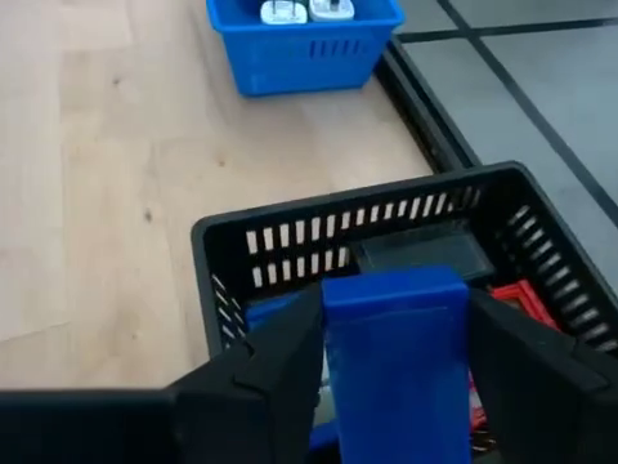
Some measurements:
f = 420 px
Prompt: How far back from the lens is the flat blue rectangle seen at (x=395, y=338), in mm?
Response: 96 millimeters

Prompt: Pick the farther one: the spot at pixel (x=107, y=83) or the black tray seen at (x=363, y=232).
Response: the spot at pixel (x=107, y=83)

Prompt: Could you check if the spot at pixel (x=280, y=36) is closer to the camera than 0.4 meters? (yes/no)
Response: yes

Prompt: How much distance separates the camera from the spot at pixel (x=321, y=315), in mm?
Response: 95 millimeters

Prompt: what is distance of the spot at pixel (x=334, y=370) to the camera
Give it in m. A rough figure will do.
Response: 0.10 meters

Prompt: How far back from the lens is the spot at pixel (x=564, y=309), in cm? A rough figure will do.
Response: 17 centimeters

